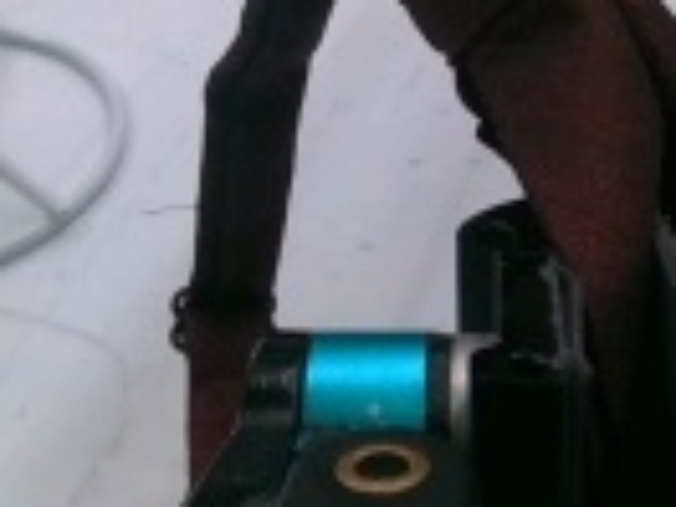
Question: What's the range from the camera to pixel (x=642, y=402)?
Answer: 90 mm.

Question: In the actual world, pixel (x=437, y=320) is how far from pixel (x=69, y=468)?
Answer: 104 mm.

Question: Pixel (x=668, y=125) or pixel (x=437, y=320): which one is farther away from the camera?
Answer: Pixel (x=437, y=320).

